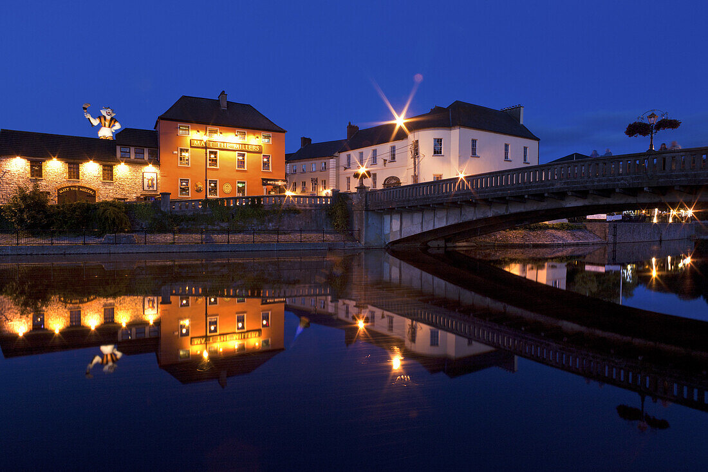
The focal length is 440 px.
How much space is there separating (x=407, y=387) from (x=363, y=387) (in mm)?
496

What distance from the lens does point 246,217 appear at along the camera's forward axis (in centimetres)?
3375

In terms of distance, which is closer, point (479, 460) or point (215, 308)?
point (479, 460)

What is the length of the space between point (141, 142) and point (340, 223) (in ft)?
81.8

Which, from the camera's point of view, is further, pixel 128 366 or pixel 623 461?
pixel 128 366

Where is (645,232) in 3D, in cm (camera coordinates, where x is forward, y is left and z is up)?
(5225, -3493, 39)

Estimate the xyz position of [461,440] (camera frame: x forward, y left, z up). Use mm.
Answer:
(3773, -932, -1769)

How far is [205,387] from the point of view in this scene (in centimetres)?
488

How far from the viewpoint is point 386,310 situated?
9.20m

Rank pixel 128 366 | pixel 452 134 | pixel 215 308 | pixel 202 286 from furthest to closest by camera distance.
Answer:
1. pixel 452 134
2. pixel 202 286
3. pixel 215 308
4. pixel 128 366

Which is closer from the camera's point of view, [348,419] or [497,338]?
[348,419]

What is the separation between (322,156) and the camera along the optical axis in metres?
61.7

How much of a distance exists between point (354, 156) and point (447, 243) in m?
23.8

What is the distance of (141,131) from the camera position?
4672 centimetres

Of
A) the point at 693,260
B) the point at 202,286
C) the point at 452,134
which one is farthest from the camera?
the point at 452,134

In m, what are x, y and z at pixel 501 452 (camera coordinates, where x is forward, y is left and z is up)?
(3.62, -1.22, -1.79)

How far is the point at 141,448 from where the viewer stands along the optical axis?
3.59 meters

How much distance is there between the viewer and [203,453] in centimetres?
354

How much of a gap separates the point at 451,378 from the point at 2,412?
472 cm

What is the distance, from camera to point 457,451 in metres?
3.60

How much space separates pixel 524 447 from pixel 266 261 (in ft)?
60.3

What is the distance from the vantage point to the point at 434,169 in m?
44.7

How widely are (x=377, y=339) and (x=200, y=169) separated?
44.4 meters
